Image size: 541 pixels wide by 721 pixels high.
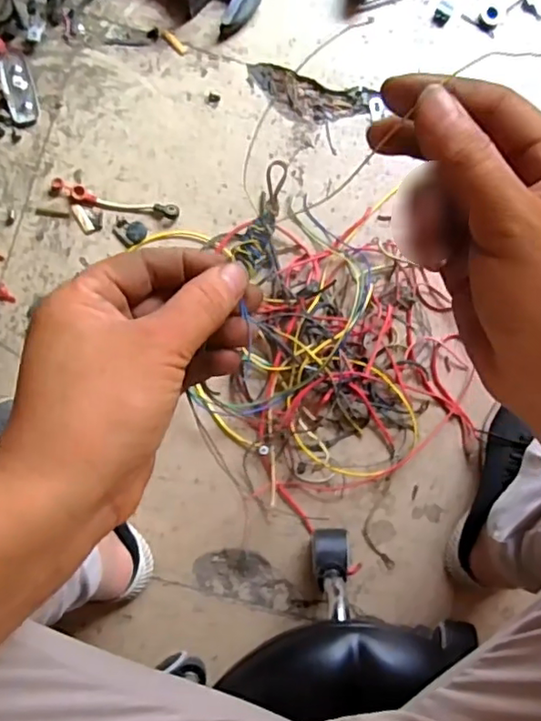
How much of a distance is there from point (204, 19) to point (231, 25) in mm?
32

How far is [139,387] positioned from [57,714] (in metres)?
0.207

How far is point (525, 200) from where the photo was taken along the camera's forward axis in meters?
0.200

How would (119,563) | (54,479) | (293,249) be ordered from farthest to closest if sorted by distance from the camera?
(293,249) → (119,563) → (54,479)

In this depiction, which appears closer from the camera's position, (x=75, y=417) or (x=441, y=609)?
(x=75, y=417)

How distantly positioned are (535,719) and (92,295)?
1.135ft

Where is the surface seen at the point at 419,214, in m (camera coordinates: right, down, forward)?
(0.065, -0.063, 0.257)

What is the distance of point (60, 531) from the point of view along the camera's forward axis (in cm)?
20.9

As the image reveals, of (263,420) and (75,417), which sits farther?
(263,420)

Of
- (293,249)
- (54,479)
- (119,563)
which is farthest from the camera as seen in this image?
(293,249)

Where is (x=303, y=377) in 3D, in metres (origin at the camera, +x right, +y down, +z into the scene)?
(0.037, 0.019, 0.655)

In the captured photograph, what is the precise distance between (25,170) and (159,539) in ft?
1.454

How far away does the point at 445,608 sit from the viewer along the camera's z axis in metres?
0.670

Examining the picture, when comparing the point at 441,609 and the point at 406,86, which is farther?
the point at 441,609

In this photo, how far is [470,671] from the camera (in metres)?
0.387

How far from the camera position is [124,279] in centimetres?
26.1

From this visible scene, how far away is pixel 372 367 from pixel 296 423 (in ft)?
0.353

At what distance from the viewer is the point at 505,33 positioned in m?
0.722

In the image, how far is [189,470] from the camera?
67.7 centimetres

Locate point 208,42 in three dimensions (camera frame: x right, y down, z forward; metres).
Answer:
(-0.071, -0.369, 0.718)

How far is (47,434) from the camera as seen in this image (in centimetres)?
20.6

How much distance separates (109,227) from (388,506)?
45.3 cm

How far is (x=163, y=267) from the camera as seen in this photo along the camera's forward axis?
0.887 ft
